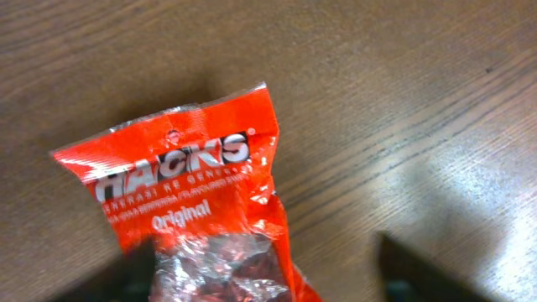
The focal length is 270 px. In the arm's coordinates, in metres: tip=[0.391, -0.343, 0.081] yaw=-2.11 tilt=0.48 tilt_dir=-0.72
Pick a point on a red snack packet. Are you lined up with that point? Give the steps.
Red snack packet: at (174, 170)
Where the gripper would land: (259, 218)
Error right in the image: about -0.044 m
Error up in the image: about 0.024 m
Image right, in the arm's axes = (cos(yaw), sin(yaw)) = (cos(-2.11), sin(-2.11)) = (-0.513, -0.858)
Image up, in the arm's axes = (-sin(yaw), cos(yaw)) = (0.858, -0.513)
Move = error right * image right + error up * image up = -0.044 * (-0.513, -0.858) + 0.024 * (0.858, -0.513) = (0.043, 0.025) m
Target = tip + move = (0.391, -0.343) + (0.043, 0.025) = (0.434, -0.318) m
Distance to move = sqrt(0.043^2 + 0.025^2) = 0.050 m
Lined up (within 0.02 m)? 0.050 >= 0.02, so no
